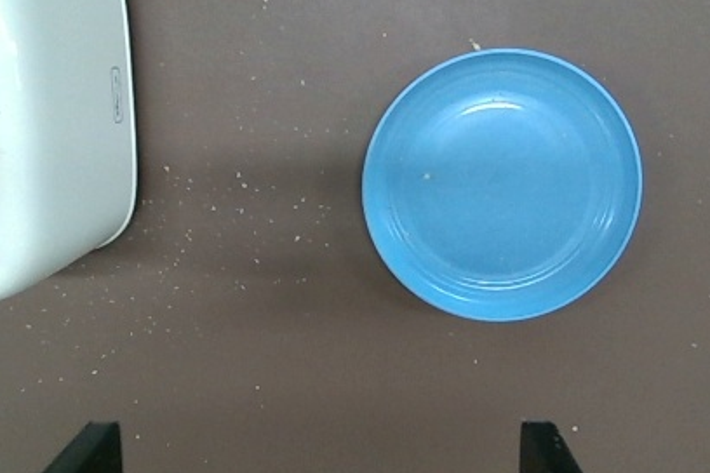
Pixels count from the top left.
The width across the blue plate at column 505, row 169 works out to 199 millimetres.
